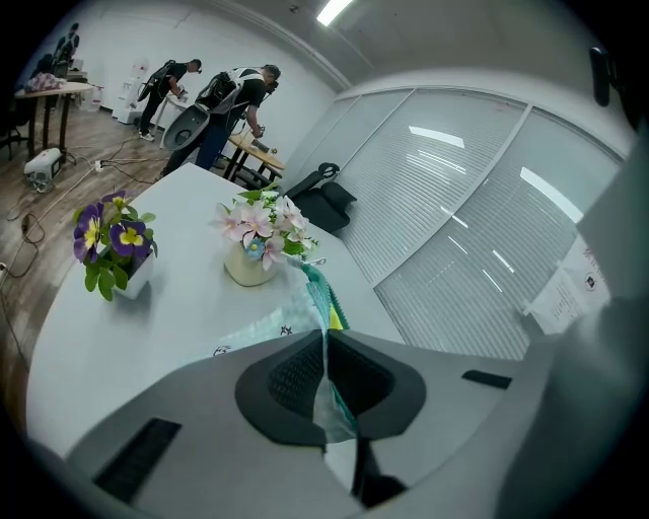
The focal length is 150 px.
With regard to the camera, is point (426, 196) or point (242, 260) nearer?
point (242, 260)

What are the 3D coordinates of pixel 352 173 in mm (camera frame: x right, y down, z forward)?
(259, -737, 1255)

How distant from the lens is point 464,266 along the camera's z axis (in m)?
0.53

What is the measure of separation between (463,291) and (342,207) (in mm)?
876

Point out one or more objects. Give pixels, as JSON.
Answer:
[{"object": "pouch", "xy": [311, 295]}]

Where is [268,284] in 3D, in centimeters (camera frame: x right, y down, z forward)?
(-13.5, 6.9, 36.2)

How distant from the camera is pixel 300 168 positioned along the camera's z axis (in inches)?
85.92

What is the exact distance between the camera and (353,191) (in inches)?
46.51

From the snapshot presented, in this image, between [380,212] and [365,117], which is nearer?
[380,212]

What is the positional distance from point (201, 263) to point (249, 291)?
0.395 feet

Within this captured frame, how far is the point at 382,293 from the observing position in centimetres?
77.9

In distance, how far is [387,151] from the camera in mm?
1026

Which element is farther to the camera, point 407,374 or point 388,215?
point 388,215

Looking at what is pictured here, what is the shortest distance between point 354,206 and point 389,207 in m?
0.30

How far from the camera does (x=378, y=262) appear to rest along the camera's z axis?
0.85m

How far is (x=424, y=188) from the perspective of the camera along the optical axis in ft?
2.46

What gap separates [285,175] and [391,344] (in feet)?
9.98

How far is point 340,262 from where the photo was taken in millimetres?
776
